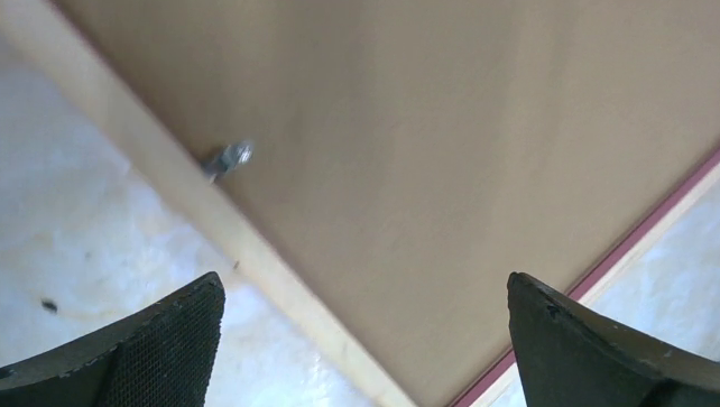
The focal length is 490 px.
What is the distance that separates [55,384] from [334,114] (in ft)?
0.505

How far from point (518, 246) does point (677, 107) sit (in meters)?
0.141

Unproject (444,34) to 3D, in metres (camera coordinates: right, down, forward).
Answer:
(0.037, -0.075, 0.216)

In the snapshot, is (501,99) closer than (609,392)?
No

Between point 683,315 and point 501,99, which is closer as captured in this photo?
point 501,99

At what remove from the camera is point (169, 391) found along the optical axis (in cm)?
10.6

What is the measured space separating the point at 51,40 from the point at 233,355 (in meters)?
0.145

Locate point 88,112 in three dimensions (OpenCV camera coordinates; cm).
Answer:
(-9.2, -3.1, 16.4)

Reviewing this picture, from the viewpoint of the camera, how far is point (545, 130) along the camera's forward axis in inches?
10.28

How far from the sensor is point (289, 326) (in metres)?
0.231

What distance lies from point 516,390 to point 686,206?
0.182m

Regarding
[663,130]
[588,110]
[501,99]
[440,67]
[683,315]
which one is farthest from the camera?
[683,315]

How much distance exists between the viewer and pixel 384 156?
22.3cm

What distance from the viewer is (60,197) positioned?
169 mm

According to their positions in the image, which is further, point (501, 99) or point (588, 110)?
point (588, 110)

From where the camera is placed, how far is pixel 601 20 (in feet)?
0.828

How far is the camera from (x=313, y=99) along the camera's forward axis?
0.198m

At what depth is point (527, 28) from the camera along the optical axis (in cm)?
23.5

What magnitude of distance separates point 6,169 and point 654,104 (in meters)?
0.329

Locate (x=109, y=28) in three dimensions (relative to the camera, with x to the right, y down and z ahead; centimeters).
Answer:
(-8.1, -5.7, 16.0)

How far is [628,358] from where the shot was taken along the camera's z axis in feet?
0.265

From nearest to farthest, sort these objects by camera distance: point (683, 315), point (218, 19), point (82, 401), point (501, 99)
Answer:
point (82, 401) < point (218, 19) < point (501, 99) < point (683, 315)
